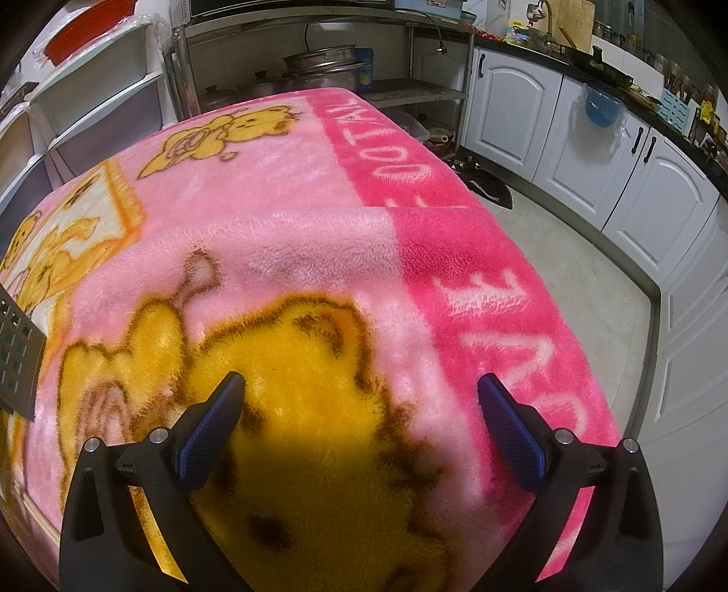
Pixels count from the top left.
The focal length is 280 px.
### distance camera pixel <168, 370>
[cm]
About 10.5 cm

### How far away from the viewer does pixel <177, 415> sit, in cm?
About 9.3 cm

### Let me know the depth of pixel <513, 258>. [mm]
About 140 mm

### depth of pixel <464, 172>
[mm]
About 1203 mm

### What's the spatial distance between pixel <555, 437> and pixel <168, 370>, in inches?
About 6.1 in

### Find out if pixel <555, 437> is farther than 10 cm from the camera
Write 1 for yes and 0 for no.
0

